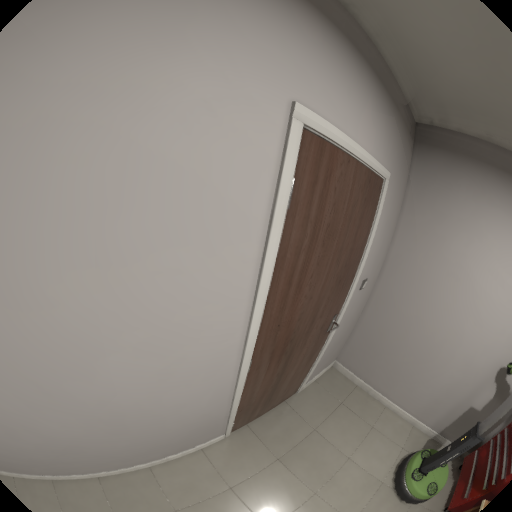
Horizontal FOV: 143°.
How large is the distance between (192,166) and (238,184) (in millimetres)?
121

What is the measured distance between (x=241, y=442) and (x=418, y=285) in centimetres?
195.8

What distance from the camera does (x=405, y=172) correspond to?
1227 mm

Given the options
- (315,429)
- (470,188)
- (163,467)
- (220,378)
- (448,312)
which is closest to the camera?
(220,378)

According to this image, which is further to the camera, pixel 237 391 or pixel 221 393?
pixel 237 391

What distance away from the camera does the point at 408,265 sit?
141.6 centimetres

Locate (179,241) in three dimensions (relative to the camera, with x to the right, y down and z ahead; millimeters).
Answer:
(-166, -31, 422)

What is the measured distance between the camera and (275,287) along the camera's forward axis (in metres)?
0.706

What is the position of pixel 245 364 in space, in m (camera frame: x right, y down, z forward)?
(-0.044, 0.459, 0.785)

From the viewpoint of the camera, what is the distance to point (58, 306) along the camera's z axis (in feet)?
0.925

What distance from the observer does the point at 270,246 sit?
22.94 inches

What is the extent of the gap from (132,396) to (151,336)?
30.2 centimetres

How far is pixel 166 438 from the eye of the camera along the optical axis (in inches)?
28.64

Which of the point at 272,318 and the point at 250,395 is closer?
the point at 272,318

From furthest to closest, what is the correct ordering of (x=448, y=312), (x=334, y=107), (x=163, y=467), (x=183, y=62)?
(x=448, y=312) → (x=163, y=467) → (x=334, y=107) → (x=183, y=62)

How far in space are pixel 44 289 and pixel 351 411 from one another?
2.393 metres

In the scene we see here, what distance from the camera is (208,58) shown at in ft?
0.889

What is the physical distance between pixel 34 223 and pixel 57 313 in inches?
7.89

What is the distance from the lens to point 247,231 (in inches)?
20.77

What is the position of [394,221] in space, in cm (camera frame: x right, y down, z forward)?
(113.5, -28.3, 140.0)

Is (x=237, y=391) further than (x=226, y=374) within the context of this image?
Yes

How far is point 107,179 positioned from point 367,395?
104.32 inches

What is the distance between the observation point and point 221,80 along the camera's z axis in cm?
31.3
